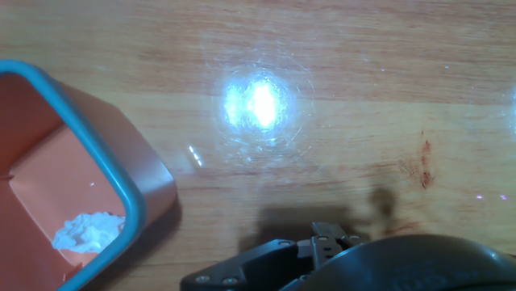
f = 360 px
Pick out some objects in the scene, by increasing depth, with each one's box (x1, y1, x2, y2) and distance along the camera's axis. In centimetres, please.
crumpled white paper: [52, 213, 125, 253], 37.3 cm
orange plastic bin: [0, 61, 177, 291], 39.3 cm

